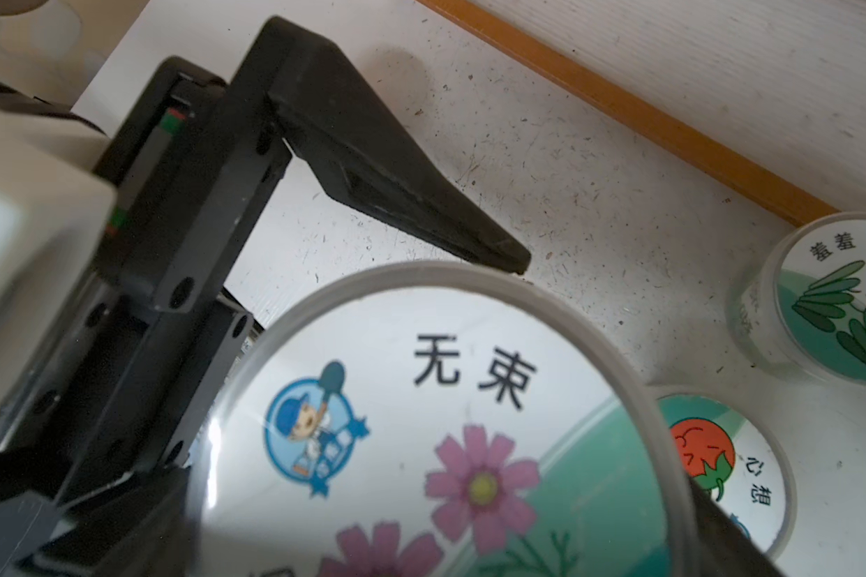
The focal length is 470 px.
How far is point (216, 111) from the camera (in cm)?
11.1
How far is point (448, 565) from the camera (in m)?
0.073
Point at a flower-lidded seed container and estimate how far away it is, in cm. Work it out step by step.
Location: (439, 483)
Opposite edges: (193, 462), (679, 462)
Apparent size = 679 - 193 = 486 px
Real size ≈ 8.0 cm
Depth = focal length * real size / apparent size = 470 * 8.0 / 486 = 7.7 cm
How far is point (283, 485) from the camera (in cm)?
7.7
